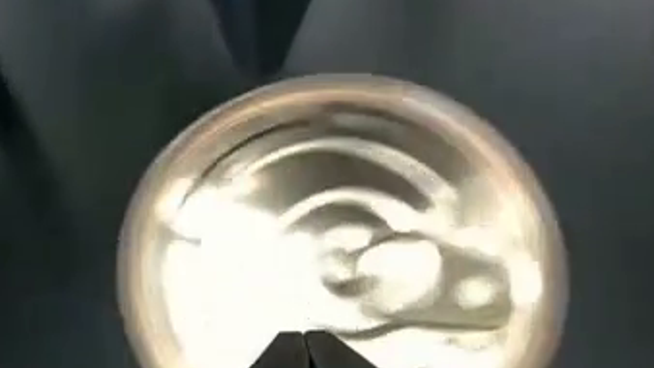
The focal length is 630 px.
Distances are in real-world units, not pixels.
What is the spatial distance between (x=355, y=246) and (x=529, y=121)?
0.104 m

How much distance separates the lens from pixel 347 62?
0.210 m

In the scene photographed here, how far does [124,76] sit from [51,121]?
0.028 m

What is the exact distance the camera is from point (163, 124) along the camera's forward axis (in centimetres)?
19.3

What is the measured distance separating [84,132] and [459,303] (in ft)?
0.417

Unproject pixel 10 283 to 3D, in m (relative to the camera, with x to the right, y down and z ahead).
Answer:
(-0.088, 0.027, 0.163)

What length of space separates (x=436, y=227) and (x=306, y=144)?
0.102ft

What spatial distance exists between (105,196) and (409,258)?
0.099 m

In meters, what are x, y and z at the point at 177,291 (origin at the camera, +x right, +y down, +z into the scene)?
(-0.029, 0.021, 0.117)

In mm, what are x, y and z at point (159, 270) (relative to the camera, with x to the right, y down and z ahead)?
(-33, 17, 119)

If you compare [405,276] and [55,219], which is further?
[55,219]

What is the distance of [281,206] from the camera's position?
0.126 m

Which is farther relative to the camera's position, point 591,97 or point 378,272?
point 591,97

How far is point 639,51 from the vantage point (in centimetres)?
22.2

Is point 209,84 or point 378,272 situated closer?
point 378,272

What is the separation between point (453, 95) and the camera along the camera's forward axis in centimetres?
20.7

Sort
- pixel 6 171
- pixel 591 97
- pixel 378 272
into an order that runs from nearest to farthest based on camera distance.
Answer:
pixel 378 272 → pixel 6 171 → pixel 591 97

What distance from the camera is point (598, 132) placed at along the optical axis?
20.5 cm

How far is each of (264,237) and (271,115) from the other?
0.086 feet

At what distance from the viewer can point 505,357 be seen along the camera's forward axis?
0.118 meters

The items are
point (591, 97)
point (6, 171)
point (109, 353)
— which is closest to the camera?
point (109, 353)

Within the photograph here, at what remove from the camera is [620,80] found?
0.215 meters

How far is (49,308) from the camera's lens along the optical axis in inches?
6.32
